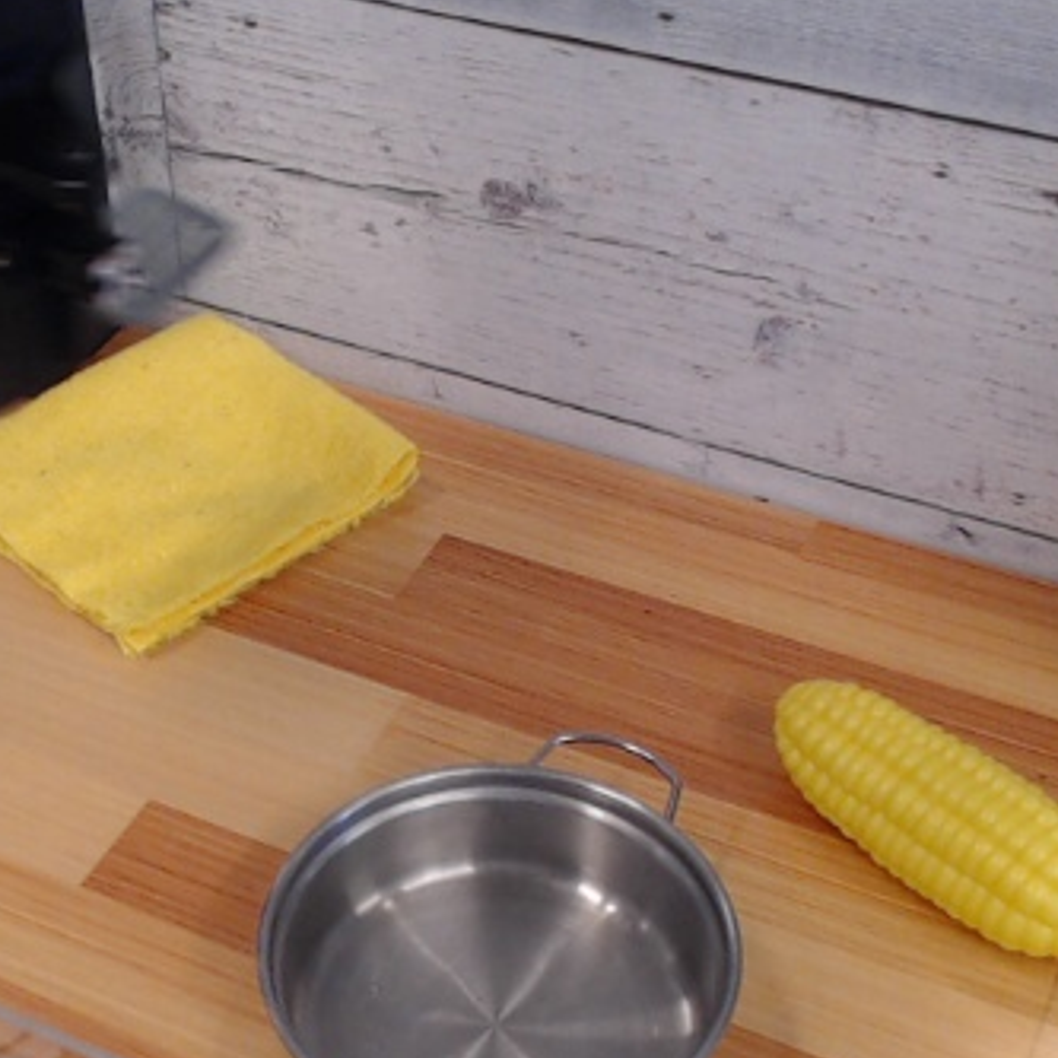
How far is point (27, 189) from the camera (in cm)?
38.1
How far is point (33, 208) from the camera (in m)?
0.38
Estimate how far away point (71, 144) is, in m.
0.37
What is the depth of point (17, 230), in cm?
38.3
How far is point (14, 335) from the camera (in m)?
0.40
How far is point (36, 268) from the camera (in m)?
0.39
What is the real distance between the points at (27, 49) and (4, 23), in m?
0.008
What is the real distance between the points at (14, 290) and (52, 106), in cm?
3.7
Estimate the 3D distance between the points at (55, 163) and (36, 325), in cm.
5.2
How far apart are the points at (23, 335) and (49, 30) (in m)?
0.06
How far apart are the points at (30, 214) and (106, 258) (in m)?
0.02
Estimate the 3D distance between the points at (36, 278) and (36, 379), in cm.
3.1
